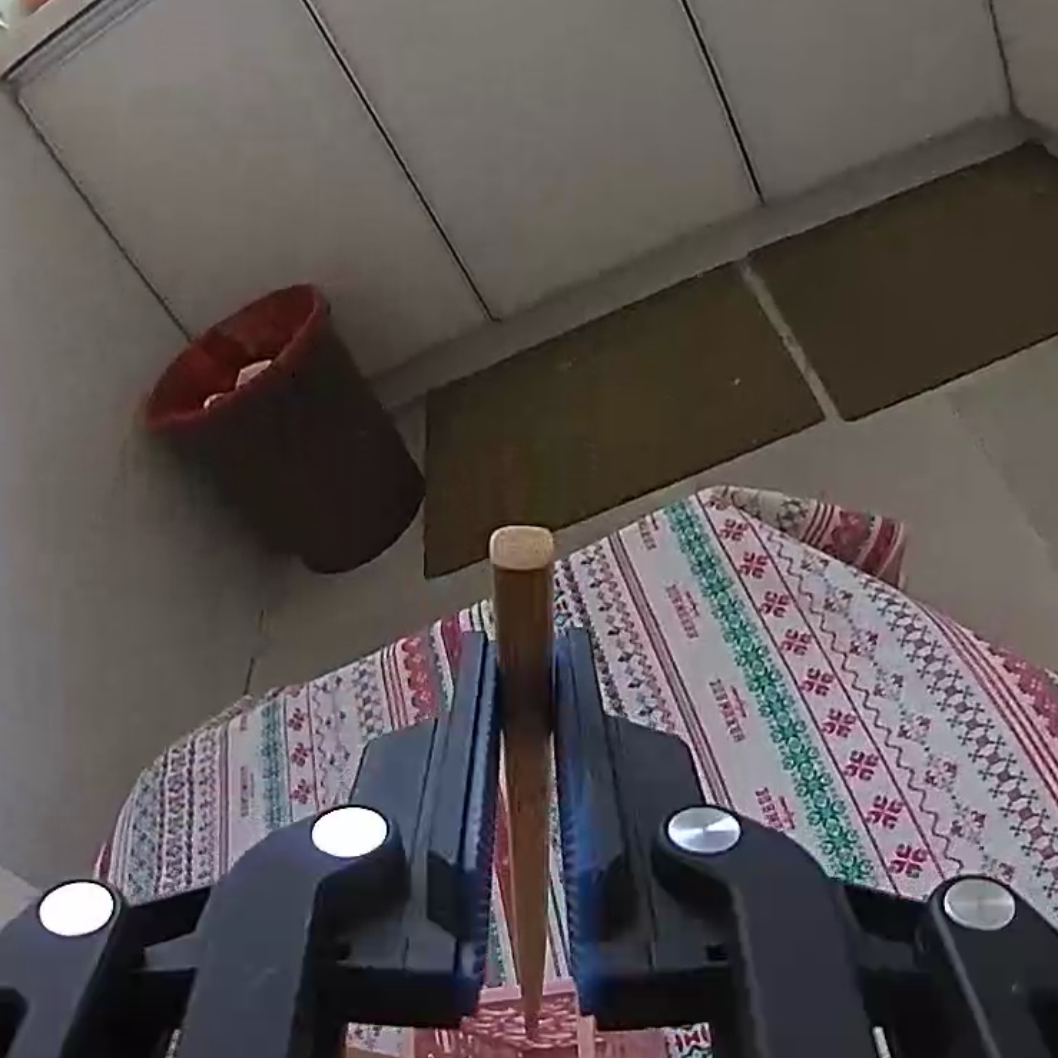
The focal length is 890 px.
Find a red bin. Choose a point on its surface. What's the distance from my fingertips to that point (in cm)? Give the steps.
Where the fingertips would meet: pixel (535, 688), depth ≈ 12.9 cm
Red bin: pixel (299, 445), depth ≈ 99.4 cm
Forward = object depth - fingertip depth = 99.4 - 12.9 = 86.5 cm
Right of the fingertips ≈ -26.3 cm
Down from the fingertips ≈ -3.6 cm
Total distance = sqrt(forward^2 + right^2 + down^2) = sqrt(86.5^2 + (-26.3)^2 + (-3.6)^2) = 90.5 cm
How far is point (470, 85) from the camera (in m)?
1.01
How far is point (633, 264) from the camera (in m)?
1.19
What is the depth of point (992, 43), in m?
0.98
